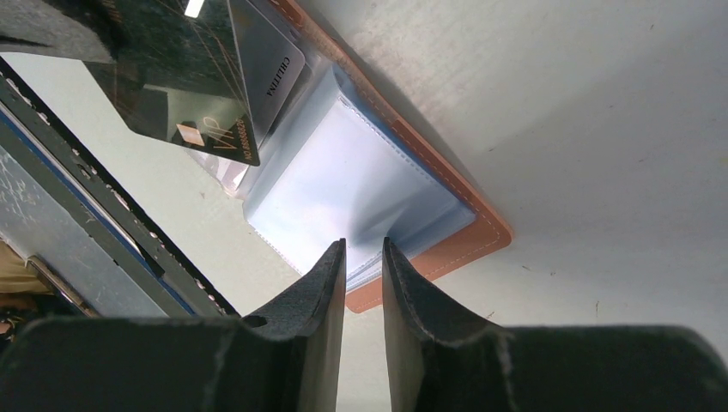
Give me the side offset to the grey VIP card located at [271, 57], measured from the fingertips. Answer in metres.

left 0.031 metres

Looking at this photo, what's the depth of the grey VIP card located at [271, 57]? Answer in metres.

around 0.127 metres

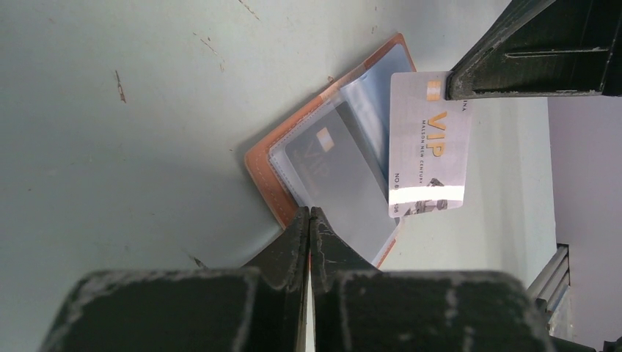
Give me the side offset to the white card located at [430, 119], measured from the fingertips. Answer in metres.

right 0.072 metres

Looking at this photo, what's the depth of the white card located at [430, 119]? Answer in metres.

around 0.186 metres

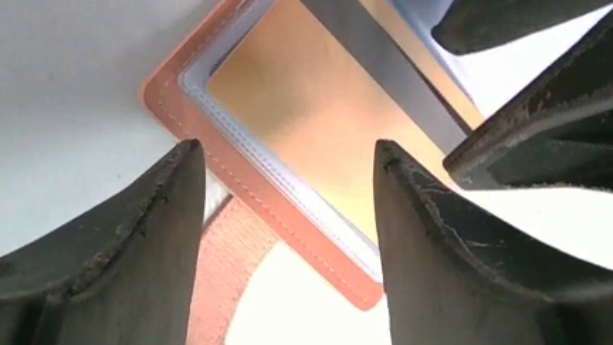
Give me the side offset to the gold card located at [329, 81], measured from the fingertips. Answer in metres.

right 0.012 metres

Looking at this photo, what's the depth of the gold card located at [329, 81]? Answer in metres.

around 0.175 metres

